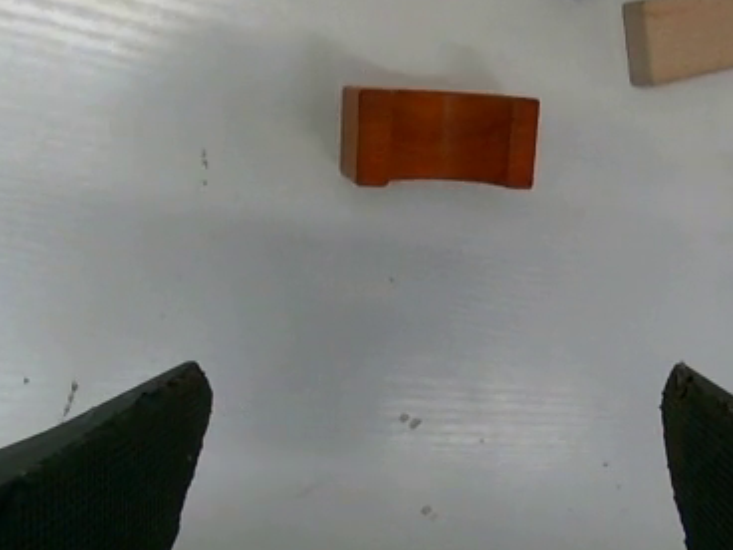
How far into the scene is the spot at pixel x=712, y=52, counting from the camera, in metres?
0.272 metres

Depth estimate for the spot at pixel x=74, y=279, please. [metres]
0.261 metres

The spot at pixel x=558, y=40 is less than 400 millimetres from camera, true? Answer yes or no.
Yes

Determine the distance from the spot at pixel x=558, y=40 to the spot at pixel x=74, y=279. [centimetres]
18.2 centimetres

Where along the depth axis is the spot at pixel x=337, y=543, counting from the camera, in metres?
0.305 metres

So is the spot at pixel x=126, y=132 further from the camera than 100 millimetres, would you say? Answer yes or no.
Yes

